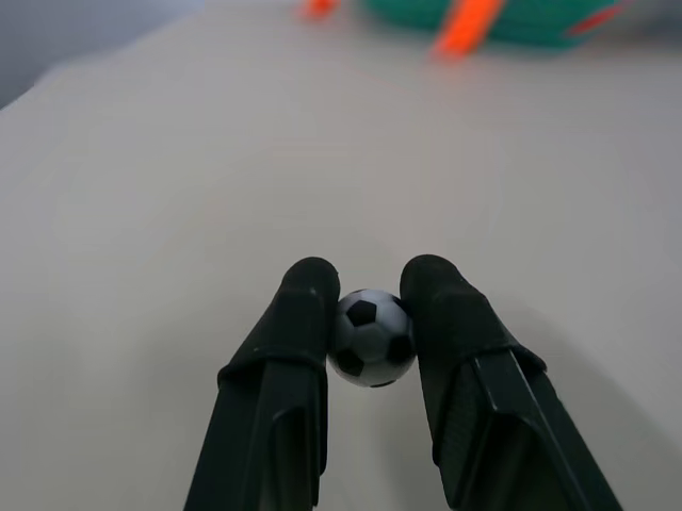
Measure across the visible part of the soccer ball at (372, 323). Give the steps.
Actual size ~ 2.0 cm
Endpoints: (372, 290), (372, 386)
Size in pixels = 386 - 290 = 96 px
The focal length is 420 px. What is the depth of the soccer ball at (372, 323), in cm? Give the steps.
Depth = focal length * actual size / size in pixels = 420 * 2.0 / 96 = 8.8 cm
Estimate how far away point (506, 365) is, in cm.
6.1
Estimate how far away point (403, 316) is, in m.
0.085
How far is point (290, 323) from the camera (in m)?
0.068
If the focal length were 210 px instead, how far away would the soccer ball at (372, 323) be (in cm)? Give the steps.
Depth = focal length * actual size / size in pixels = 210 * 2.0 / 96 = 4.4 cm
